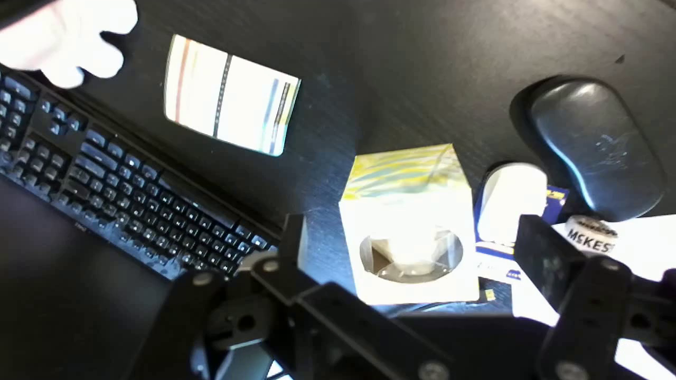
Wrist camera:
[INFO] the spot at (99, 226) vs the spot at (463, 323) depth delta: 0.408 meters
[INFO] the spot at (208, 358)–the spot at (458, 273) distance: 0.288 meters
[INFO] nearer to lens (the spot at (208, 358) / the spot at (332, 265)): The spot at (208, 358)
[INFO] camera range to the spot at (269, 216): 0.509 meters
